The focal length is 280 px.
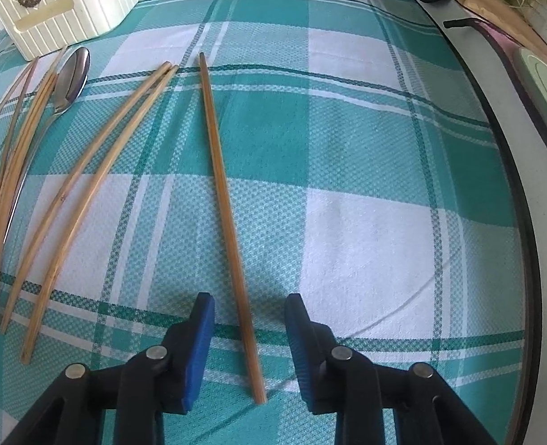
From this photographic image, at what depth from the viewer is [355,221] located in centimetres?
14.2

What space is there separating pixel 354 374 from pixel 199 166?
0.127 metres

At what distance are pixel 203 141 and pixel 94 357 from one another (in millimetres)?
138

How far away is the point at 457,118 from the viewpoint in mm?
183

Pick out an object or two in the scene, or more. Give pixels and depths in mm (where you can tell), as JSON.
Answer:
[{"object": "ribbed cream plastic holder", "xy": [74, 3]}, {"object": "single straight bamboo chopstick", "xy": [226, 205], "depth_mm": 141}]

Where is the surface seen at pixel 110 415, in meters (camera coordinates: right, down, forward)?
(-0.080, 0.099, 0.095)

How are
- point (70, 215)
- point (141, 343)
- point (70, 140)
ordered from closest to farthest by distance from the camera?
point (141, 343) → point (70, 215) → point (70, 140)

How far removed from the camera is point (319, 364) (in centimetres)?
7.5

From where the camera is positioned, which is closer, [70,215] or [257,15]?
[70,215]

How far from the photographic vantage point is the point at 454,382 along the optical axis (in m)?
0.112

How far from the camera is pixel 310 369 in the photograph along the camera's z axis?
0.075 m

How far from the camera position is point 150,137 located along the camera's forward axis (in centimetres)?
15.6

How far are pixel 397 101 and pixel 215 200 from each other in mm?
154

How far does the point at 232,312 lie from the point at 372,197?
97 millimetres

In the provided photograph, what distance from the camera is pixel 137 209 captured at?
5.47 inches

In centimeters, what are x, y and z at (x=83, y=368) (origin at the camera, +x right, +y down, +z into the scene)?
(-5.6, 4.4, 5.9)

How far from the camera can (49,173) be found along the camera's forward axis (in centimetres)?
14.4
